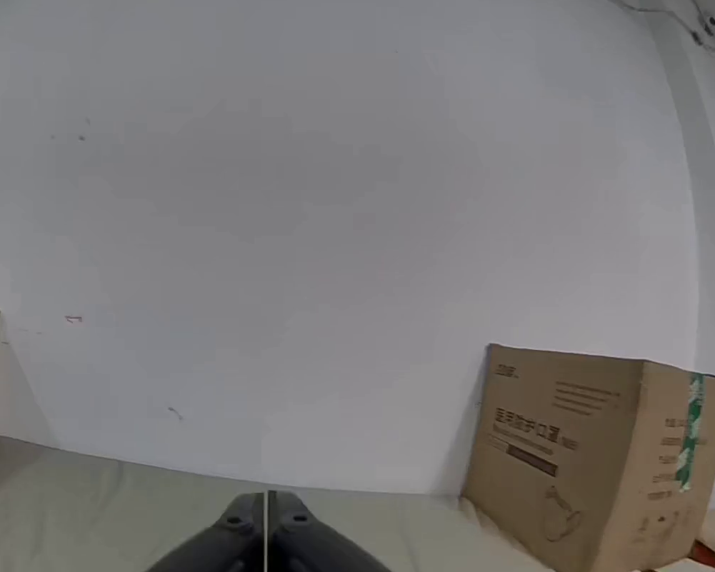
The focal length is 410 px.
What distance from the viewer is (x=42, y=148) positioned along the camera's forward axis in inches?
37.05

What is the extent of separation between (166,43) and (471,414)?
155.8 cm

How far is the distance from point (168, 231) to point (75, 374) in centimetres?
49.4

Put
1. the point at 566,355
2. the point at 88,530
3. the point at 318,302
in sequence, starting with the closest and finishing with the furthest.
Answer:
the point at 88,530 < the point at 566,355 < the point at 318,302

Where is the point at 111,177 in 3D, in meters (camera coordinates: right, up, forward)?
(-0.689, 0.336, 1.003)

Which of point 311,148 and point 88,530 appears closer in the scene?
point 88,530

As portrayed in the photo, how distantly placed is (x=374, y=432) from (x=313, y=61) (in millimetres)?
1185

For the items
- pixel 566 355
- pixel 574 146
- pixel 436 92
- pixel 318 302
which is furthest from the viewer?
pixel 574 146

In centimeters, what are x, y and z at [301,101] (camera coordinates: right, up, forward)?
(-15.0, 58.0, 119.0)

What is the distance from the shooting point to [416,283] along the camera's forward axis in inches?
48.71

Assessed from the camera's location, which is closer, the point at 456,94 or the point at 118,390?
the point at 118,390

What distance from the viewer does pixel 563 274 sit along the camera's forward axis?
1415 millimetres

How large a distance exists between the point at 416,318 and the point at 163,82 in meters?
1.066

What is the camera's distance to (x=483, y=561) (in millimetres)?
752

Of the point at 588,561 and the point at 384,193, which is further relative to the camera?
the point at 384,193

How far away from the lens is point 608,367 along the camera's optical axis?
0.808m

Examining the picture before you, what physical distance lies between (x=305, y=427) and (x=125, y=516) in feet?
1.846

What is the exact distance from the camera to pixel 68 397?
35.75 inches

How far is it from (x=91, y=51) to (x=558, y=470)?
5.983 ft

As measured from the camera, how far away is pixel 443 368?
1241 millimetres

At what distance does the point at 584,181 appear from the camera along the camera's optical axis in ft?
4.886

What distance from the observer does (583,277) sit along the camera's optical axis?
1446mm

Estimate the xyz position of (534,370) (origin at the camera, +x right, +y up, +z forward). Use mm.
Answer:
(497, -218, 1058)
